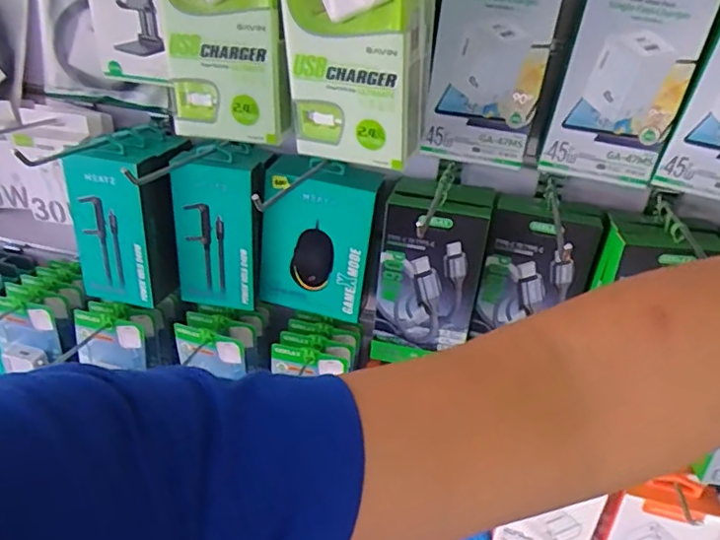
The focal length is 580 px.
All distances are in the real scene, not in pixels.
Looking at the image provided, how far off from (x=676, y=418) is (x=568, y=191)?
0.33 meters

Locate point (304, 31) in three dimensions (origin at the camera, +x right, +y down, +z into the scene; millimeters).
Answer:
(-37, -157, 382)

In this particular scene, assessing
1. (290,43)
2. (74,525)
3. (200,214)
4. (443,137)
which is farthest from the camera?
(200,214)

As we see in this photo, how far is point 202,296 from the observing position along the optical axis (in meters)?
0.61

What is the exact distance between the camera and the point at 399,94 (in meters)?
0.38

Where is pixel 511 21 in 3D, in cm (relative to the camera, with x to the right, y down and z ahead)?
(10.7, -17.6, 41.0)

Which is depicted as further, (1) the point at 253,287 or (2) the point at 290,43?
(1) the point at 253,287

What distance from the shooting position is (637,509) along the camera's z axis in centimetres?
49.3

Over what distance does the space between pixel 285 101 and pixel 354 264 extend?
0.682 ft

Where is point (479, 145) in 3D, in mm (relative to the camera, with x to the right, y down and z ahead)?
(94, -98, 456)

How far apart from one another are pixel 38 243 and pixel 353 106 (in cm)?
51.5

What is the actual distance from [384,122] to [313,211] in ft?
0.63

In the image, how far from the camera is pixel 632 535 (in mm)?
506

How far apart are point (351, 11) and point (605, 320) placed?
24.3cm

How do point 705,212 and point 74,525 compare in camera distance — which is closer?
point 74,525

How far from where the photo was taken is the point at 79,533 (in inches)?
7.10

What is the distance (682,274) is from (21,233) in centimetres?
70.6

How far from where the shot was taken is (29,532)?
0.17 metres

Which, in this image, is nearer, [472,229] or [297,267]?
[472,229]

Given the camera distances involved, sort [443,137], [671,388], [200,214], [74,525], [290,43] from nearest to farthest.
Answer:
[74,525] → [671,388] → [290,43] → [443,137] → [200,214]

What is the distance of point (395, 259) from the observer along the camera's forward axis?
0.54 m

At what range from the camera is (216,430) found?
21.8cm

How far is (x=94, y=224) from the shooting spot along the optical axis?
1.837 ft
